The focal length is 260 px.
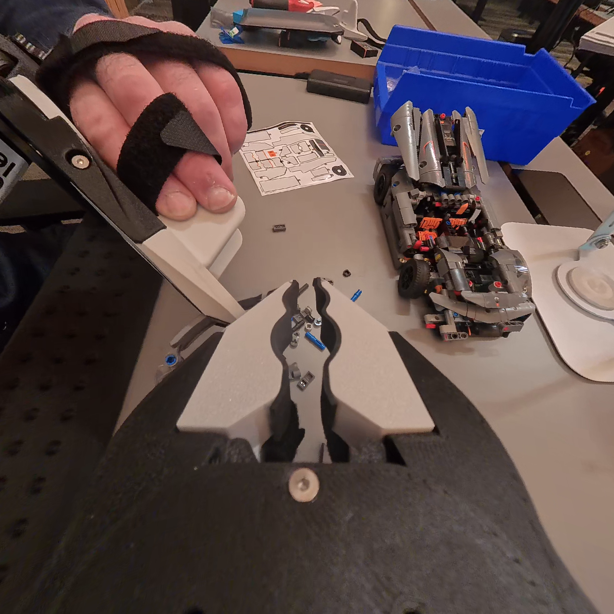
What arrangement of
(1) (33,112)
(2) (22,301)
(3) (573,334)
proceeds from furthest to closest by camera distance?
(3) (573,334) → (2) (22,301) → (1) (33,112)

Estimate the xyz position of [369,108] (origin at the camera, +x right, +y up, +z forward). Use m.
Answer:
(0.126, 0.396, 0.515)

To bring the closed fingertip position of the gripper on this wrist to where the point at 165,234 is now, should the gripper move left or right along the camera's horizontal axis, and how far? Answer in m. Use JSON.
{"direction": "left", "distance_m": 0.066}

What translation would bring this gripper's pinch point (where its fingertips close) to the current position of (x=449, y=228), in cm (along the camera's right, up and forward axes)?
(16.6, 7.7, 14.9)

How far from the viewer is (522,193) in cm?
42.9

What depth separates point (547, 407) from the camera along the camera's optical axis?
244 millimetres

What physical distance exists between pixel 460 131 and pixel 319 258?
0.721ft

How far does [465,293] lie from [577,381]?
15.7 cm

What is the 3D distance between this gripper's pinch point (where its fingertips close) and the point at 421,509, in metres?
0.12

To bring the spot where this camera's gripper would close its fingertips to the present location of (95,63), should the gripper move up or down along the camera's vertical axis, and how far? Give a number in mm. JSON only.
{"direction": "up", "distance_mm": 95}

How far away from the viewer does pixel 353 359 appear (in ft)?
0.27

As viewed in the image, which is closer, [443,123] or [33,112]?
[33,112]

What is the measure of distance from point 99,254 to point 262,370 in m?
0.28

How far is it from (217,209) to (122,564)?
13.4cm

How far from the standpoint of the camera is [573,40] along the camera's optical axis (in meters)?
1.58

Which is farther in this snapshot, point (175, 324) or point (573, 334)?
point (573, 334)

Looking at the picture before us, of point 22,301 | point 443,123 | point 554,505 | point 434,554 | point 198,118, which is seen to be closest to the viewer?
point 434,554

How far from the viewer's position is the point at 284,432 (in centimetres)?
21.5

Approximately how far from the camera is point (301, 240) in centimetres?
32.4

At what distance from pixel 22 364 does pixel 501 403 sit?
1.353 ft

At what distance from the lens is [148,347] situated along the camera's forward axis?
0.24 meters

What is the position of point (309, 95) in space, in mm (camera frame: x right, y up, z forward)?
(5, 429, 521)

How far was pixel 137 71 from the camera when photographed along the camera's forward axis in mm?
115

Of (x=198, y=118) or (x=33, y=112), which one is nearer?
(x=33, y=112)

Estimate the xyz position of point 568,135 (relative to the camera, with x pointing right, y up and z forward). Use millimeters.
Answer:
(1808, 1188, 1783)

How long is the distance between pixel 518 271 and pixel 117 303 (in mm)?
393

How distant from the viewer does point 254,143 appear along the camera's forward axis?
419 mm
